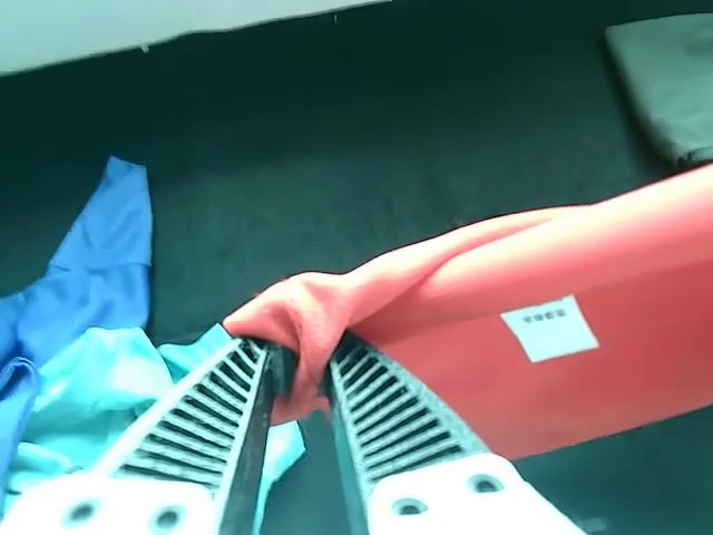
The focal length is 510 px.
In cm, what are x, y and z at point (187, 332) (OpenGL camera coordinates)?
(-12.1, -5.6, -39.3)

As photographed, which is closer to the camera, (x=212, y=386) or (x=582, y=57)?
(x=212, y=386)

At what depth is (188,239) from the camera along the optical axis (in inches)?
16.92

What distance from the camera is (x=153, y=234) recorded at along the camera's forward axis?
43.5cm

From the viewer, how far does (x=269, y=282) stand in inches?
15.91

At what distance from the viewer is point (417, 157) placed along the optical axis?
43.8cm

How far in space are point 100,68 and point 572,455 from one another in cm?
55.4

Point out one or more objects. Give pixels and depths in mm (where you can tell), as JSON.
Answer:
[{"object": "red shirt", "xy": [535, 334]}, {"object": "grey folded cloth", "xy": [666, 85], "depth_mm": 436}]

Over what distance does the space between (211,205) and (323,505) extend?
256 millimetres

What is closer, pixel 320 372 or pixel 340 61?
pixel 320 372

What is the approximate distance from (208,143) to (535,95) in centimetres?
29.8

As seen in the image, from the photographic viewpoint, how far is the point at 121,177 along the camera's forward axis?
0.460 metres

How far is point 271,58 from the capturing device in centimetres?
50.9

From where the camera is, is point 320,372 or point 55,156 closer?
point 320,372

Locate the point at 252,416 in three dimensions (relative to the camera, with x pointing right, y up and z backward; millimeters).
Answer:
(-18, -31, -101)

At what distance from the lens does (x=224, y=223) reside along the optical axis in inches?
17.02

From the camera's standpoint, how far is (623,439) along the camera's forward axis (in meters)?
0.328

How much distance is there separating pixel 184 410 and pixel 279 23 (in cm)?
51.6
